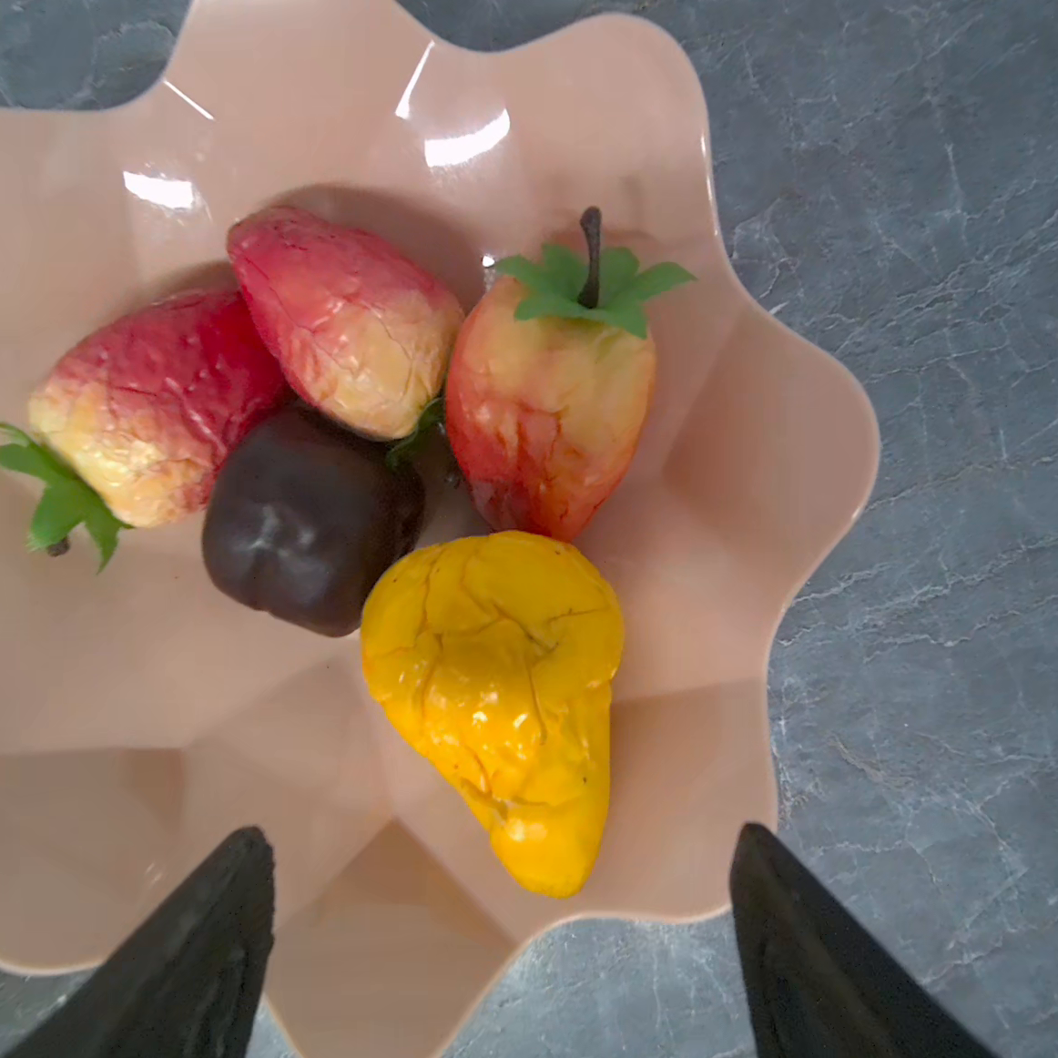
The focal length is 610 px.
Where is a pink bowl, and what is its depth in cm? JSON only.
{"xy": [67, 709], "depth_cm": 17.8}
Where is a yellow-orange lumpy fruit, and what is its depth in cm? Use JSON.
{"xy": [492, 689], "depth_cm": 13.8}
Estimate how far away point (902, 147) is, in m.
0.21
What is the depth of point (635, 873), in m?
0.15
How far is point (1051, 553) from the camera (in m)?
0.20
